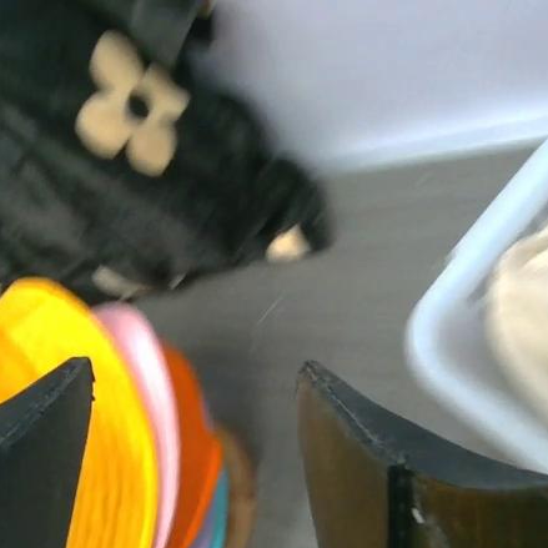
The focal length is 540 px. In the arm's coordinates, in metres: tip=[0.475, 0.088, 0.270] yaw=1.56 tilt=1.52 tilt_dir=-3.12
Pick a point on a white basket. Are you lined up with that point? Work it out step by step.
White basket: at (455, 367)
Spot straight below the gripper: (450, 545)
Gap right in the picture ≈ 0.046 m
Gap up in the picture ≈ 0.057 m
Picture right, in the arm's axes = (cos(yaw), sin(yaw)) = (cos(1.56), sin(1.56)) = (0.011, 1.000)
Picture up, in the arm's axes = (-sin(yaw), cos(yaw)) = (-1.000, 0.011)
Move = gap right · picture right + gap up · picture up = 0.046 · (0.011, 1.000) + 0.057 · (-1.000, 0.011) = (-0.056, 0.047) m
New position = tip + move = (0.475, 0.088) + (-0.056, 0.047) = (0.419, 0.135) m
Distance to move = √((-0.056)² + 0.047²) = 0.073 m
Lined up (within 0.02 m)? 0.073 ≥ 0.02, so no
